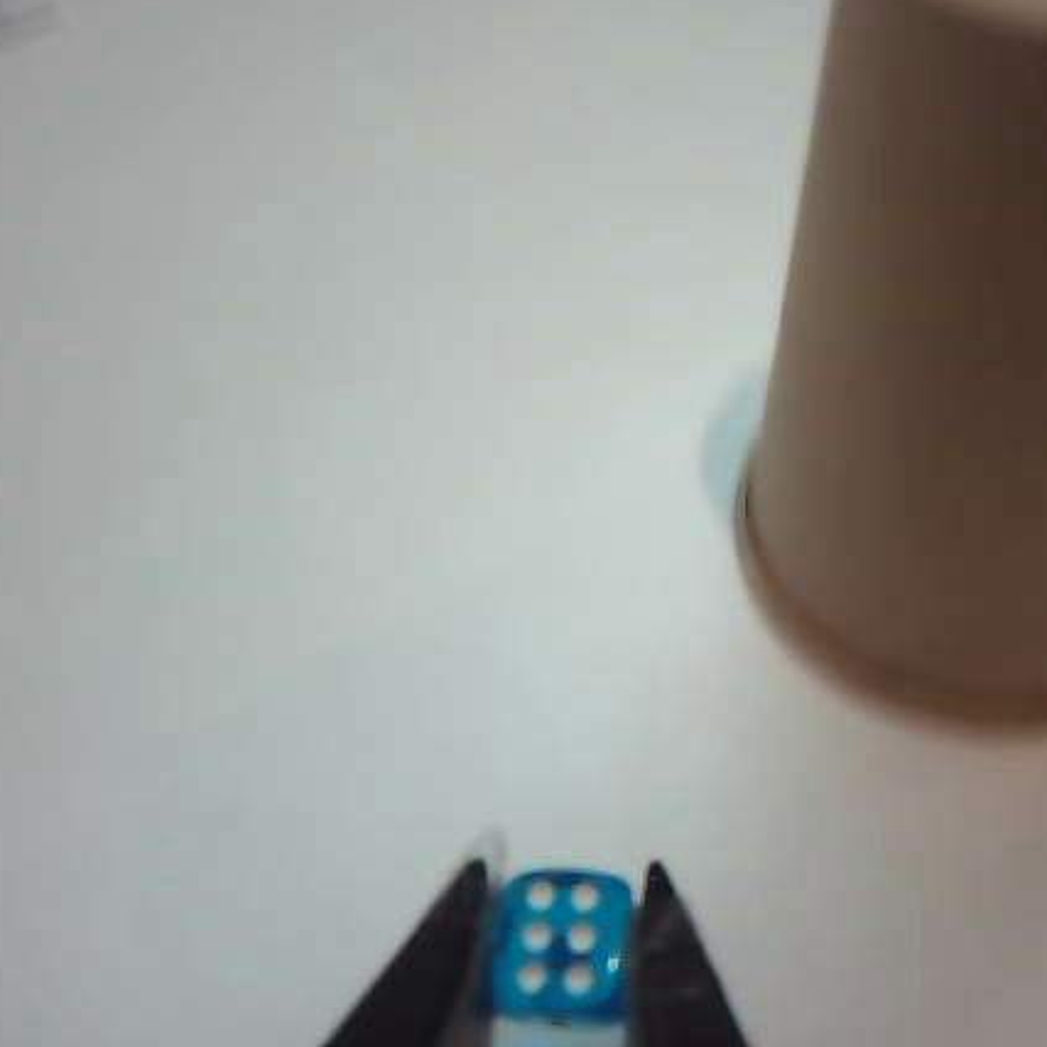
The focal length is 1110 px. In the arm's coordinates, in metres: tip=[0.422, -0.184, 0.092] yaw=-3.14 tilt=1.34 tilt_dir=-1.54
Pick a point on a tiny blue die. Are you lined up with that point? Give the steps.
Tiny blue die: pixel (557, 940)
Spot straight below the gripper: (564, 915)
Offset right in the image ≈ -0.001 m
Offset up in the image ≈ -0.002 m
Image right, in the arm's axes = (cos(yaw), sin(yaw)) = (cos(-3.14), sin(-3.14)) = (-1.000, -0.002)
Image up, in the arm's axes = (-sin(yaw), cos(yaw)) = (0.002, -1.000)
Move = offset right · image right + offset up · image up = -0.001 · (-1.000, -0.002) + (-0.002) · (0.002, -1.000) = (0.001, 0.002) m
Goal = tip + move = (0.422, -0.184) + (0.001, 0.002) = (0.423, -0.182) m
Length of the move = √(0.001² + 0.002²) = 0.002 m
Lined up (within 0.02 m)? 0.002 < 0.02, so yes
